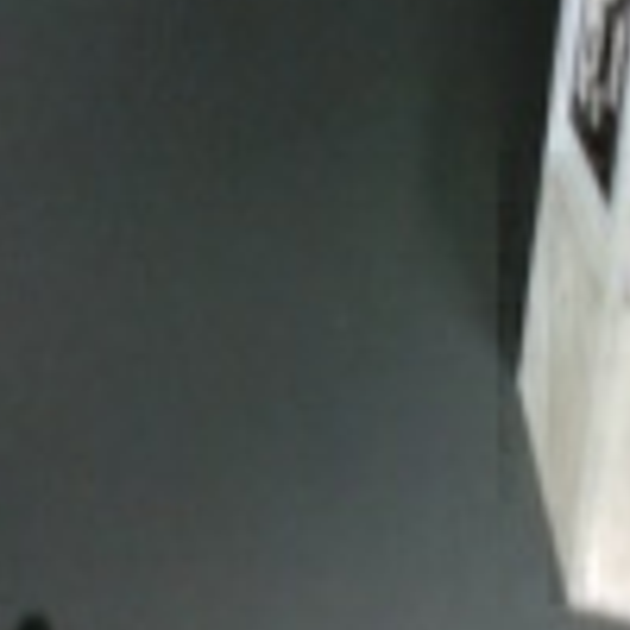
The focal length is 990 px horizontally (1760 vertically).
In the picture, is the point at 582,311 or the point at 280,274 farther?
the point at 280,274

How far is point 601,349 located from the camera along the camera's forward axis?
92mm

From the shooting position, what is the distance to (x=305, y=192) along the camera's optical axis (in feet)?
0.393

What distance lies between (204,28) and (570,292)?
45mm

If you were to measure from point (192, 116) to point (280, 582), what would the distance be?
0.036 meters

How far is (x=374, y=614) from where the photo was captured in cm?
13.2

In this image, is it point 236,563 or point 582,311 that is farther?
point 236,563

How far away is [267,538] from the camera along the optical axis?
5.11 inches

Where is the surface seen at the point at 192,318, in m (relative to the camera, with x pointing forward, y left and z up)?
(0.124, 0.015, 0.000)

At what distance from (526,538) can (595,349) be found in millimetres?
38

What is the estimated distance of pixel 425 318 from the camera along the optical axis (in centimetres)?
12.3

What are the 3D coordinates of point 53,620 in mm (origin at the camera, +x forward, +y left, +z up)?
(133, 33, -22)

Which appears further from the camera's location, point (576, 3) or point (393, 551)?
point (393, 551)

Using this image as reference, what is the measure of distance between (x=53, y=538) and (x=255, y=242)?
34 mm

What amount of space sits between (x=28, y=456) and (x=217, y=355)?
0.080 ft

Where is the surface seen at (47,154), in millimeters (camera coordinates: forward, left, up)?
(120, 31, 11)

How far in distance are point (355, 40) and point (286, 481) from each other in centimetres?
3.3

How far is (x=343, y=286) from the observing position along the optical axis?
12.2 cm

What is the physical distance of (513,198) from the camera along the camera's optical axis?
0.391 feet

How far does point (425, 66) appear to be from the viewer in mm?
116

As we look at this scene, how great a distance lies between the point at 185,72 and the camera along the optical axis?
11.7 centimetres
